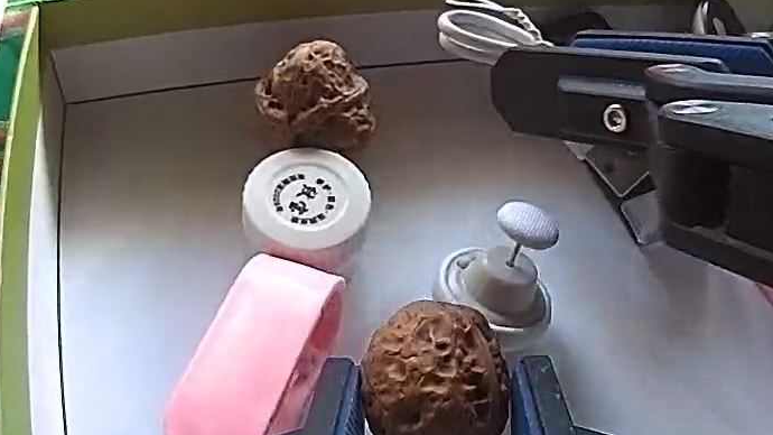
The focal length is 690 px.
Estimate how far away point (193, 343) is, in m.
0.135
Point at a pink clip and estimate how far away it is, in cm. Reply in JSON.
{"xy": [250, 378], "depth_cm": 10.9}
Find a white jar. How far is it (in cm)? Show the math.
Position in the image: (306, 210)
Endpoints: (243, 187), (367, 220)
Size in the image = √((367 − 243)² + (220 − 187)²) = 128 px
Actual size ≈ 2.7 cm
Distance = focal length × actual size / size in the image = 690 × 2.7 / 128 = 14.6 cm
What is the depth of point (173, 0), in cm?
15.1
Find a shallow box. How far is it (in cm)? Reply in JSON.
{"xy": [20, 227], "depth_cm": 11.4}
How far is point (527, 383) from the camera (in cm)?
11.0
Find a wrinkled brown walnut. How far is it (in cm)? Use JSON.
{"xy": [435, 395], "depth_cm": 10.8}
